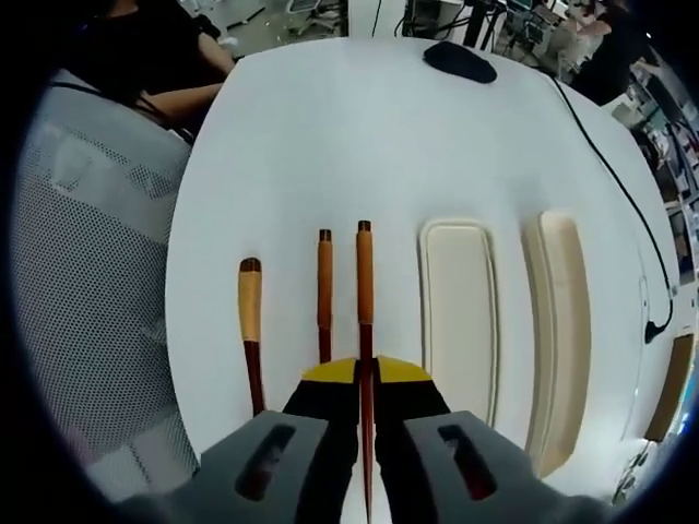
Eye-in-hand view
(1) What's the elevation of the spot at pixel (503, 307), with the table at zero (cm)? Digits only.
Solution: 0.0
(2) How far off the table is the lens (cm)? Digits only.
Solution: 14.5
